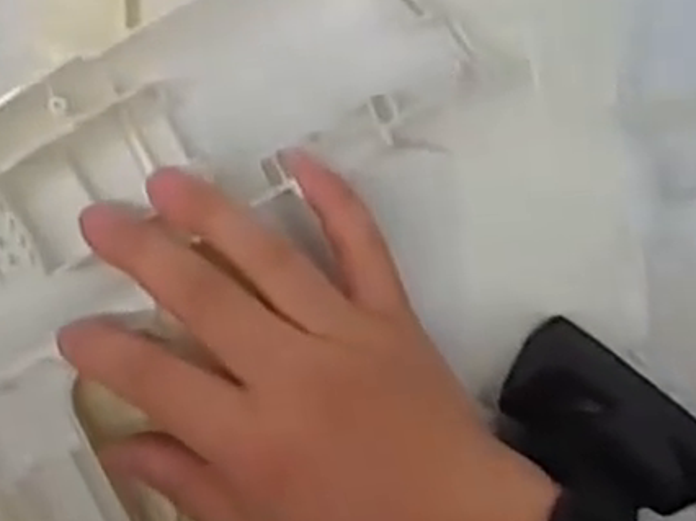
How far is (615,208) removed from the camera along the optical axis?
0.364 metres

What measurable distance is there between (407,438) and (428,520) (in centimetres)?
2.3

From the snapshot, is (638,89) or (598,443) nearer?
(598,443)

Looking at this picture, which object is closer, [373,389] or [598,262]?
[373,389]

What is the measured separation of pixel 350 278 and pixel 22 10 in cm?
13.0

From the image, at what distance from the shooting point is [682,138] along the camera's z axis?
0.362 metres

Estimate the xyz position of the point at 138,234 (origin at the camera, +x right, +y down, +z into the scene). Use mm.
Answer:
(-59, -7, 315)

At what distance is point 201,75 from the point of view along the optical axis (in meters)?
0.344

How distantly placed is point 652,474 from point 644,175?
95mm

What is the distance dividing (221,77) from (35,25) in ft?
0.195

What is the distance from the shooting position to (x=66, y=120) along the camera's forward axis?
0.326 meters

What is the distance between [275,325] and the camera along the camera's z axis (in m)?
0.306

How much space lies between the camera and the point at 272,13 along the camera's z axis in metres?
0.343

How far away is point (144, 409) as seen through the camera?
0.306 m

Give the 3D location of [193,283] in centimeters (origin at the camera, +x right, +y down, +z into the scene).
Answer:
(-4.3, 0.6, 31.1)

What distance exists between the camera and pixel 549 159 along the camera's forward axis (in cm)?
36.3

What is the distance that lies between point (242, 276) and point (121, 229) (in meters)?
0.037

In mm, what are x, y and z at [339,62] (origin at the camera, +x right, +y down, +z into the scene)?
(-3, -59, 350)

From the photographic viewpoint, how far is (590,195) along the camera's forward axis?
364mm
